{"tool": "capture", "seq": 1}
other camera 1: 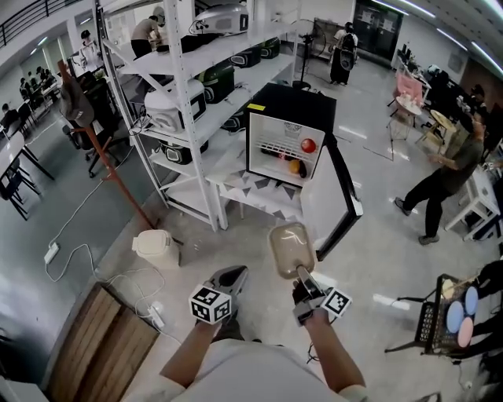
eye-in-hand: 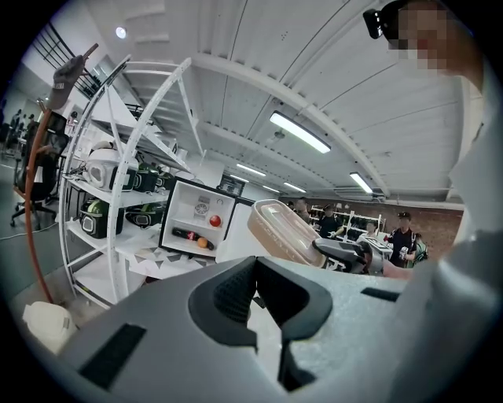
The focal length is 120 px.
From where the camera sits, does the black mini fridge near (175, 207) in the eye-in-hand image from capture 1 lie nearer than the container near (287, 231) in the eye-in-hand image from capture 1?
No.
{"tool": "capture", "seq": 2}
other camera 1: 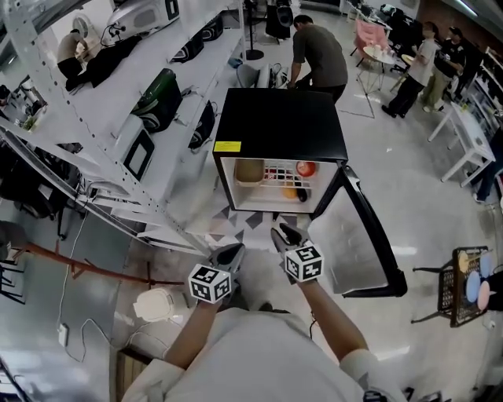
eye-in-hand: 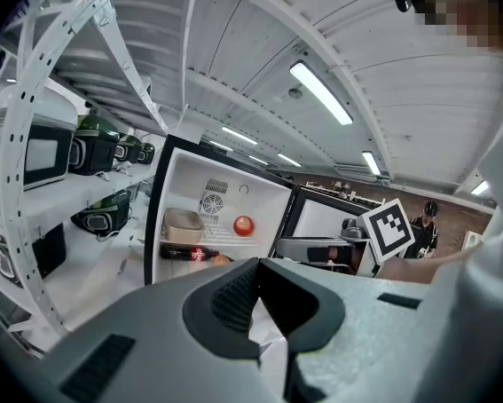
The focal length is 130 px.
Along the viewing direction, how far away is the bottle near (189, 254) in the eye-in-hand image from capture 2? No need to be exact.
Approximately 0.5 m.
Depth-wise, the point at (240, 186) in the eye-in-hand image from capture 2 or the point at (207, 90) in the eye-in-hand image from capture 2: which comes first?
The point at (240, 186) in the eye-in-hand image from capture 2.
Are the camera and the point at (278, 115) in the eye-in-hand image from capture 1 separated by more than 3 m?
No.
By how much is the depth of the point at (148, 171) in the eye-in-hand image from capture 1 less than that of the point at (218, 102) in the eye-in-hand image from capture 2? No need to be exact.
1.9 m.
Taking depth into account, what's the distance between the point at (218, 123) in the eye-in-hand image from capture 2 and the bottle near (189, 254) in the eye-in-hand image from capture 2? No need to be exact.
Approximately 4.4 m.
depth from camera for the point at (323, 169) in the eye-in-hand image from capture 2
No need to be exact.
Approximately 4.2 m.
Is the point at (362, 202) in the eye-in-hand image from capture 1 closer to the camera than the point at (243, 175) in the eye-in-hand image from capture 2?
No.
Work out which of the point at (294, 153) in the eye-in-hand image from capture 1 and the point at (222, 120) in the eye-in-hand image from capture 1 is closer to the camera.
The point at (222, 120) in the eye-in-hand image from capture 1.
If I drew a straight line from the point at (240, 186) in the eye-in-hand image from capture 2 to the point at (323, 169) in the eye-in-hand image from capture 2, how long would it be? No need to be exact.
Approximately 4.5 m.
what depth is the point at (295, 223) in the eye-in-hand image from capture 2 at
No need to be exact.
Approximately 0.4 m.
